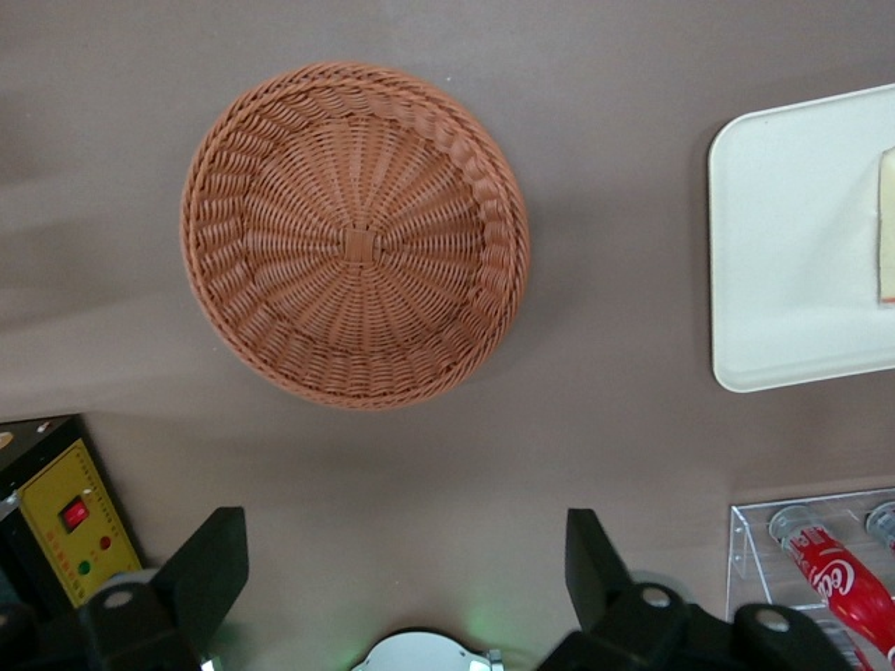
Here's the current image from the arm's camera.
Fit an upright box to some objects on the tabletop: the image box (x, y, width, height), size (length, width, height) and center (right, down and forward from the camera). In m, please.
1. brown wicker basket: [182, 63, 347, 347], [0.280, 0.278, 0.062], [-0.077, -0.076, 0.478] m

